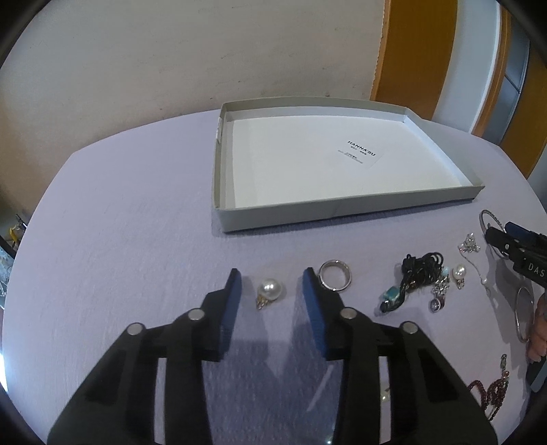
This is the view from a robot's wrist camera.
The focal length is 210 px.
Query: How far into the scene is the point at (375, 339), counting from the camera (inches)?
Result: It's about 2.4 inches away.
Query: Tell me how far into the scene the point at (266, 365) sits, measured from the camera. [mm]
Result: Close to 100 millimetres.
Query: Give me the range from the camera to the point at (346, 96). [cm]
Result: 30.5 centimetres or so.
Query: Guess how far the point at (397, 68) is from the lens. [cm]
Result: About 23.6 centimetres.
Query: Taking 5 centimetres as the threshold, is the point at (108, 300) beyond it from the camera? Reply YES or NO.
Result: YES
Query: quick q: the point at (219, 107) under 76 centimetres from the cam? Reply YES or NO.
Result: YES
